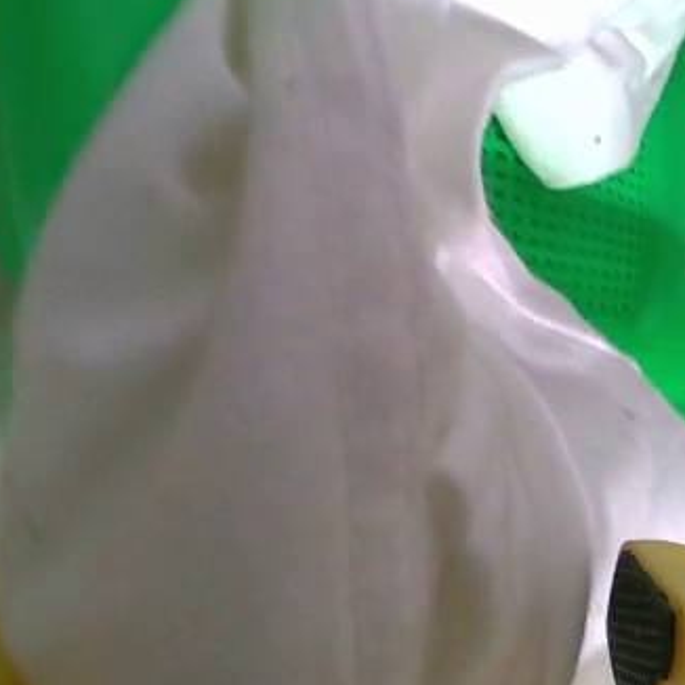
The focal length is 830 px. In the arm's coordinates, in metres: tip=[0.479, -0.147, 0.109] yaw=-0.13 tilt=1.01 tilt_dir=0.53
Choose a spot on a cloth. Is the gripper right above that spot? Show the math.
Cloth: pixel (328, 480)
Spot straight below the gripper: (375, 577)
Error right in the image ≈ -0.023 m
Error up in the image ≈ 0.015 m
Image right, in the arm's axes = (cos(yaw), sin(yaw)) = (cos(-0.13), sin(-0.13)) = (0.992, -0.130)
Image up, in the arm's axes = (-sin(yaw), cos(yaw)) = (0.130, 0.992)
Move = error right · image right + error up · image up = -0.023 · (0.992, -0.130) + 0.015 · (0.130, 0.992) = (-0.021, 0.018) m
Target = tip + move = (0.479, -0.147) + (-0.021, 0.018) = (0.458, -0.129) m
Distance to move = √((-0.021)² + 0.018²) = 0.028 m
Lined up (within 0.02 m)? 0.028 ≥ 0.02, so no
